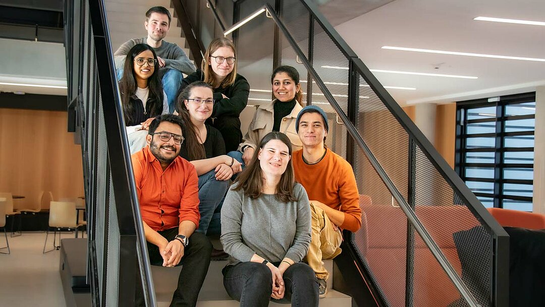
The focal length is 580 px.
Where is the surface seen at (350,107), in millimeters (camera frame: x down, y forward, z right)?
(-271, 3443, 463)

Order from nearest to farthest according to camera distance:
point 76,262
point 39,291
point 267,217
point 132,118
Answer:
point 267,217
point 132,118
point 76,262
point 39,291

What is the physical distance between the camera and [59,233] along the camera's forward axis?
43.6 ft

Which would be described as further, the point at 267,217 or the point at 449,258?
the point at 267,217

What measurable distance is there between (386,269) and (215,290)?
0.92 metres

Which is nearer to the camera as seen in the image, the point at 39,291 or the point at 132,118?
the point at 132,118

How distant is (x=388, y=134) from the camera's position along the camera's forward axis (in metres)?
3.06

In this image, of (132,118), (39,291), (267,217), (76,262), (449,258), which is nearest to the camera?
(449,258)

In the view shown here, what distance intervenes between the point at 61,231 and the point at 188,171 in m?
12.2

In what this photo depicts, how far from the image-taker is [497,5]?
6.13 meters

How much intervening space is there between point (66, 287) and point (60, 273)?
2709mm

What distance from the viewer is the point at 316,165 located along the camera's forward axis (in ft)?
11.2

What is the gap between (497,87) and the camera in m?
11.8

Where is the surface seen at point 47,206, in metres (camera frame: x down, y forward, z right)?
(1.40, 15.38, -5.97)

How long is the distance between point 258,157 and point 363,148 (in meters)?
0.59

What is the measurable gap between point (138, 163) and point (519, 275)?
2007 millimetres

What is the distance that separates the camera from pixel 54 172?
15.6 m

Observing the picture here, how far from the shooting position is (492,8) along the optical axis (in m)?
6.28

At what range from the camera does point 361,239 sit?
329 cm

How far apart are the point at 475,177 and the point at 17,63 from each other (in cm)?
1000

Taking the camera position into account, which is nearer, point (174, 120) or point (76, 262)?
point (174, 120)

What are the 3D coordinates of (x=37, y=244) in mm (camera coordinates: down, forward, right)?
(1886, 12008, -4874)

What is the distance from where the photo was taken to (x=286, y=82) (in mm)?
3986
